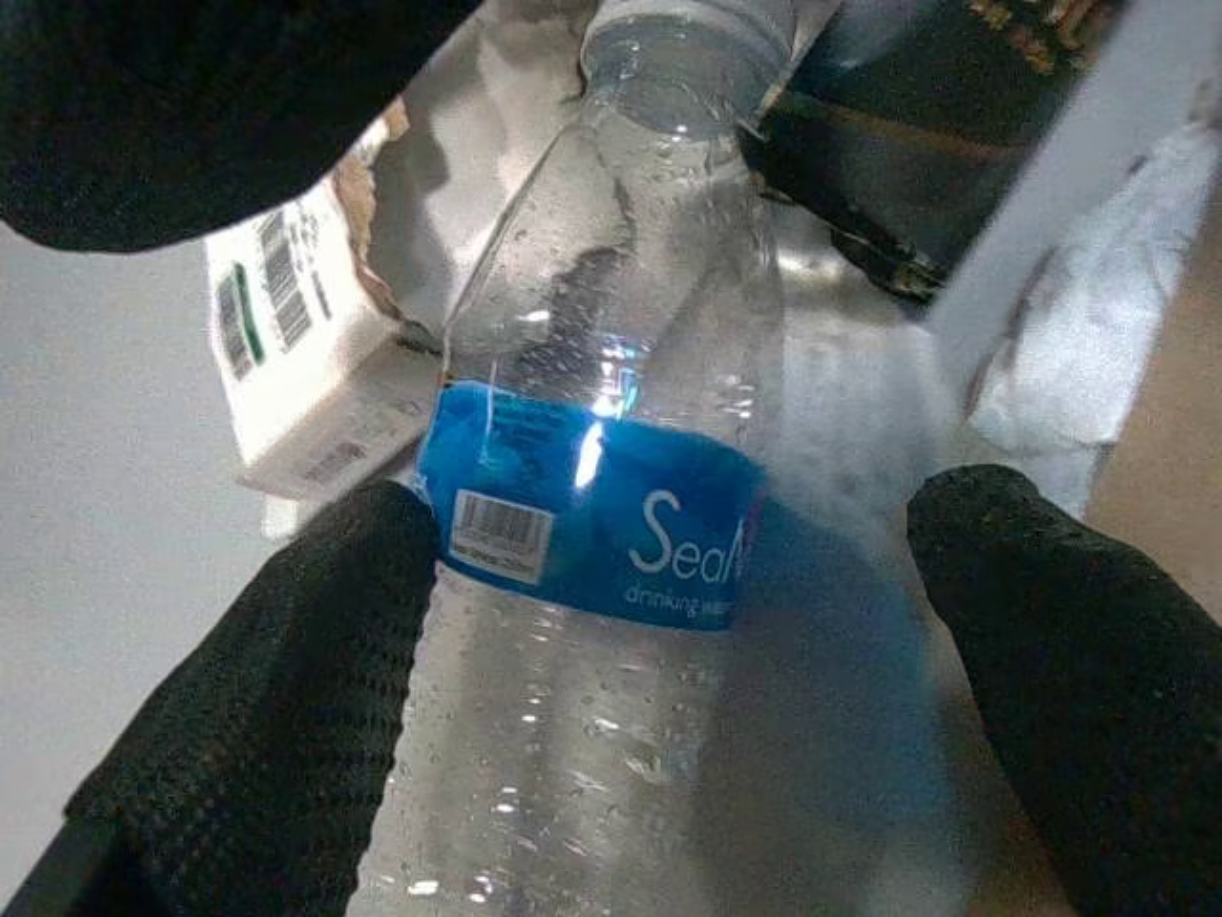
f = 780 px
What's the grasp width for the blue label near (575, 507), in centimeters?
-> 2.3 centimeters
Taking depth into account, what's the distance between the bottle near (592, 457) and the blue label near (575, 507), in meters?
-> 0.006 meters
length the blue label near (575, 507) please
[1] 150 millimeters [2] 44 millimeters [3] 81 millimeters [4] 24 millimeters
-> [2]
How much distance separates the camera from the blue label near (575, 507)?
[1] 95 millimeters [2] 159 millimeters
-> [1]
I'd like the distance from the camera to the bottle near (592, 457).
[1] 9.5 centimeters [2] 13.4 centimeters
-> [1]
